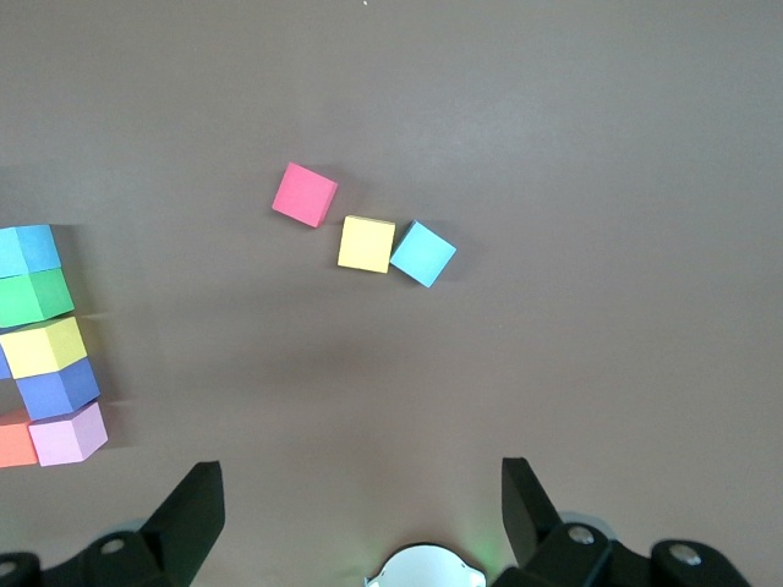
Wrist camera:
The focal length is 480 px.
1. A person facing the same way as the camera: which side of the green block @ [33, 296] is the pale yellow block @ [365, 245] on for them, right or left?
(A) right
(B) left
(A)
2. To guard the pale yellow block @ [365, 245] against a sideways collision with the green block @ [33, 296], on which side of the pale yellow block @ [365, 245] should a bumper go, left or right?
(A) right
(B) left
(B)
